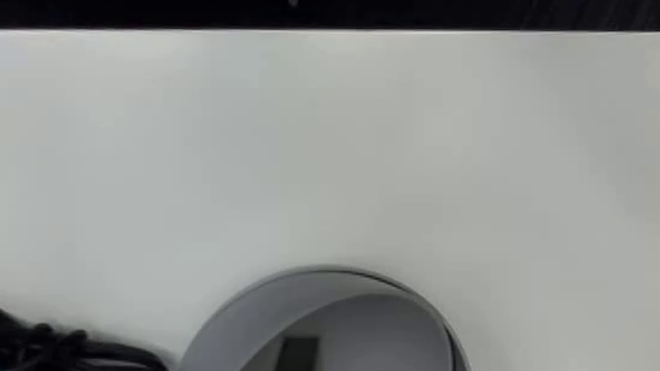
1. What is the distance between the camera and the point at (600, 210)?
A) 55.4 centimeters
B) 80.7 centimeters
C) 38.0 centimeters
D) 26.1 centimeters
A
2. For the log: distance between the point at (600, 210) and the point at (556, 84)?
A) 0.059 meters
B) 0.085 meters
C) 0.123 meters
B
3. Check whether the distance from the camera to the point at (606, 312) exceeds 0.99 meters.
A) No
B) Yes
A
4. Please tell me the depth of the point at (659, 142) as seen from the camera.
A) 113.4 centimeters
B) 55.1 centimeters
B
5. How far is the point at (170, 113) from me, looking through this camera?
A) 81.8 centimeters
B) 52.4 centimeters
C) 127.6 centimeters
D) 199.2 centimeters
B
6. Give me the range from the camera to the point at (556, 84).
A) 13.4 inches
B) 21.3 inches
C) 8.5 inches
B
